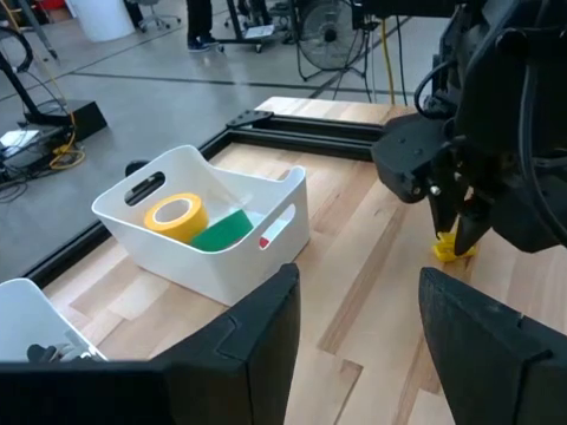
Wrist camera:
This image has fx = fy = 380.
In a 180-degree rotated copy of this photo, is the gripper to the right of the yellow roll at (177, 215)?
No.

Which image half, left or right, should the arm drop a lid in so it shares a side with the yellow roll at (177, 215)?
Left.

